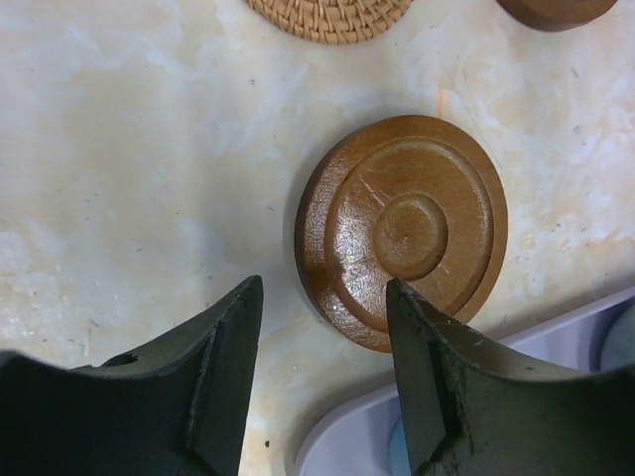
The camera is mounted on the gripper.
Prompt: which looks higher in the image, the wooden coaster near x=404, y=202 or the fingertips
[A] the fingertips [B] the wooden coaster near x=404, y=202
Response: [B] the wooden coaster near x=404, y=202

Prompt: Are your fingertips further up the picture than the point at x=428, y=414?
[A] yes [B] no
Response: [A] yes

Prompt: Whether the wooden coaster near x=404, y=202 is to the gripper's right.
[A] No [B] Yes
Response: [B] Yes

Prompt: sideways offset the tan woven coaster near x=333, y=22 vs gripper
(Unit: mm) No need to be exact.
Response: 3 millimeters right

